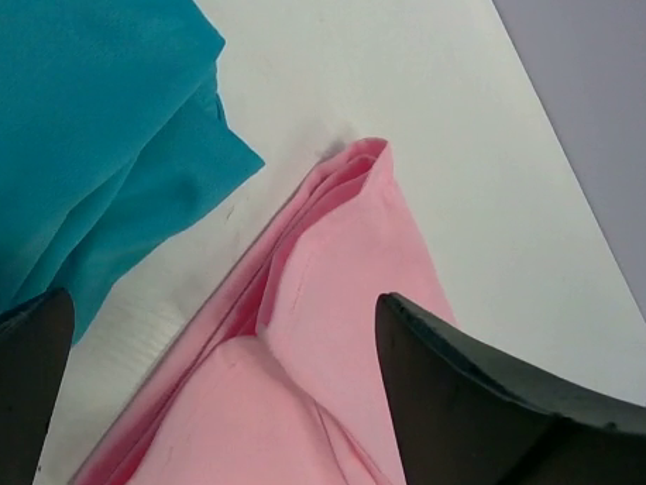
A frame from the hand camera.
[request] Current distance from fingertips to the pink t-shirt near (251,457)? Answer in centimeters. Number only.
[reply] 12.9
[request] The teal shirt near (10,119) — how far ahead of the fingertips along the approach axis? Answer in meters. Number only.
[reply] 0.039
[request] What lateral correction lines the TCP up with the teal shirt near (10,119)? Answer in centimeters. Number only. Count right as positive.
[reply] -6.0
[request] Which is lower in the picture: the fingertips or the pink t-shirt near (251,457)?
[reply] the pink t-shirt near (251,457)
